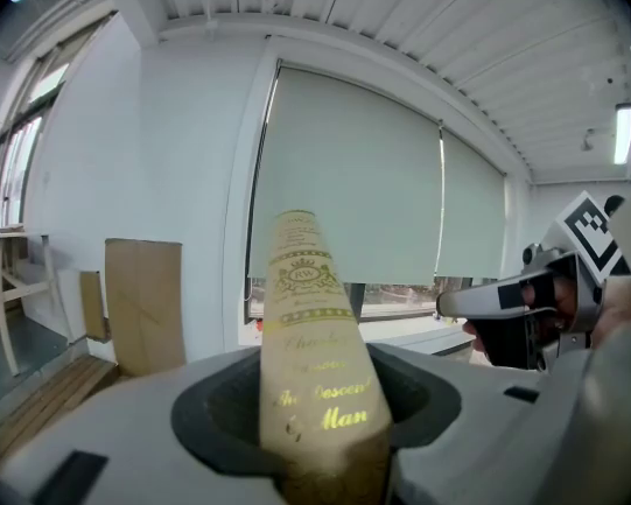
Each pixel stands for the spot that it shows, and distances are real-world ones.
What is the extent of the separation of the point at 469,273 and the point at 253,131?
2626 millimetres

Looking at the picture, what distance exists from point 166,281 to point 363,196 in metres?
1.48

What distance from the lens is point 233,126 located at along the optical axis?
90.9 cm

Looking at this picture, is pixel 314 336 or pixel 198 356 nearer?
pixel 314 336

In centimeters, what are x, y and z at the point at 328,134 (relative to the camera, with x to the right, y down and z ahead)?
(9.7, -92.1, 123.9)

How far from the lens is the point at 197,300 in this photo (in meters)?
0.92

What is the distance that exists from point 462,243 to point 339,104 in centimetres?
191.8

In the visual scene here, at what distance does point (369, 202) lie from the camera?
1350 millimetres

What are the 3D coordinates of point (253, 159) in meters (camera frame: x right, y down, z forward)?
(-0.402, -0.613, 1.053)

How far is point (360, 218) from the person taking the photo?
4.394 ft

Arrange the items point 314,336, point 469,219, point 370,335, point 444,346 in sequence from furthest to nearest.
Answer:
point 469,219 > point 444,346 > point 370,335 > point 314,336

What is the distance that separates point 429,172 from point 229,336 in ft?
7.21

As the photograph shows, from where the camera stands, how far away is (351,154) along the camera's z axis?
4.240 ft

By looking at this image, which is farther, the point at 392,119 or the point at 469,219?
the point at 469,219

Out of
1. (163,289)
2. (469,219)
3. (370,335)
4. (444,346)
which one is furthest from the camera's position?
(469,219)

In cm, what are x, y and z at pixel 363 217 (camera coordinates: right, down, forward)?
(37.3, -27.7, 134.4)

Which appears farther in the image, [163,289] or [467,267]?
[467,267]

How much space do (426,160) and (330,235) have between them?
1.28 m

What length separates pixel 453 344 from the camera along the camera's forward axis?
1.51 m

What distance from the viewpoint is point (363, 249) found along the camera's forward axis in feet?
4.46

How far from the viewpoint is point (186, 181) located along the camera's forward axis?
34.06 inches

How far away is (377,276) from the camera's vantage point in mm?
1408

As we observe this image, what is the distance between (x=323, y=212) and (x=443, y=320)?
1667 mm
